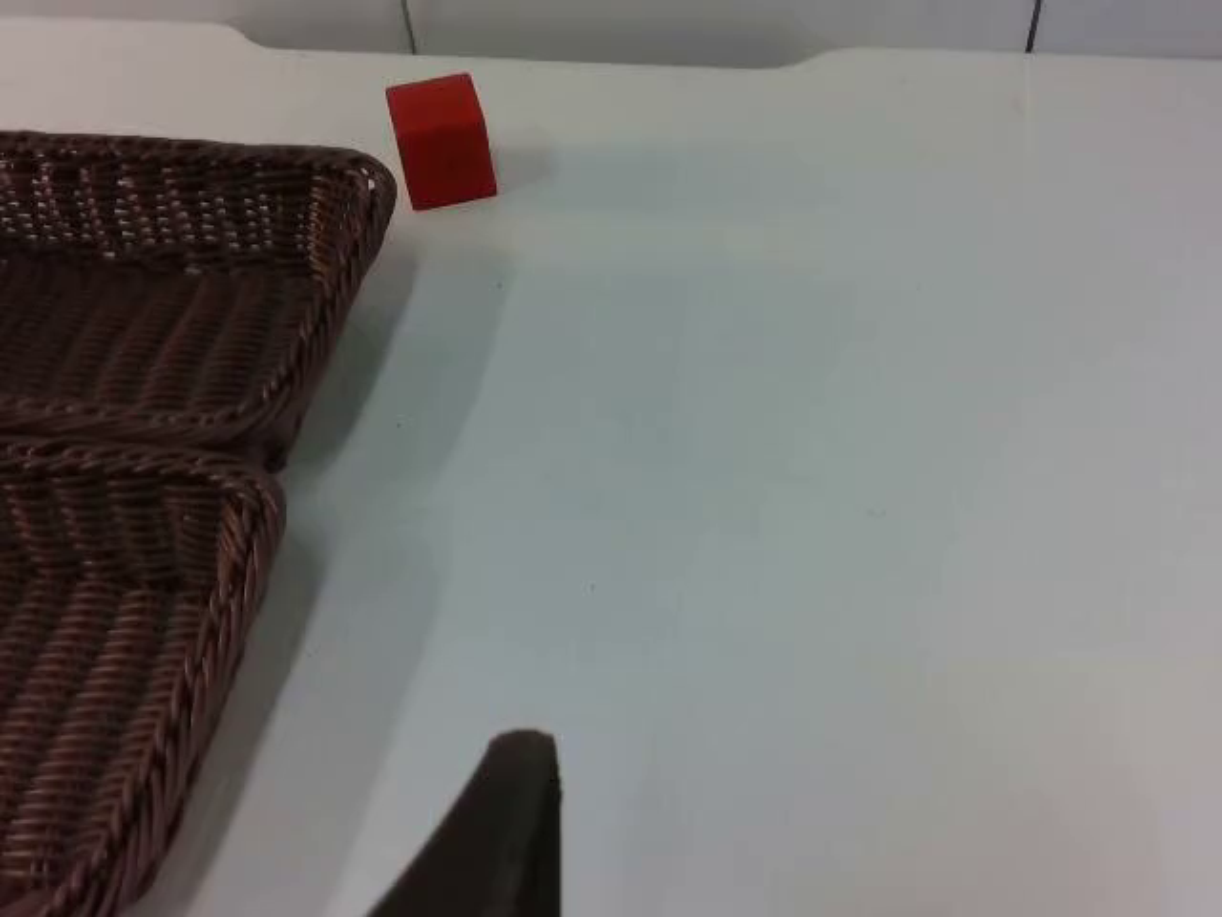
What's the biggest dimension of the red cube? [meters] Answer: 0.069 m.
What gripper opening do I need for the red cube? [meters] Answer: 0.049 m.
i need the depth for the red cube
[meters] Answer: 0.626 m.
